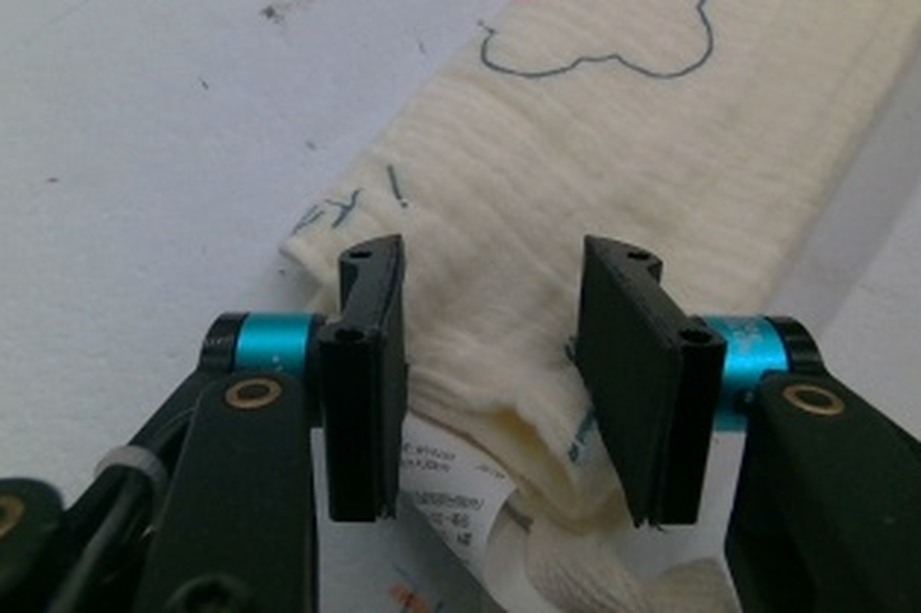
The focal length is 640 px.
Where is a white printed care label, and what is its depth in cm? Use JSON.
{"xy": [456, 482], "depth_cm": 8.9}
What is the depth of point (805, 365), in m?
0.08
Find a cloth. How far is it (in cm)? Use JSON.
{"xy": [649, 112], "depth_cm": 13.0}
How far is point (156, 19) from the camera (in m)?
0.16
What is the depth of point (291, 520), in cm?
5.1
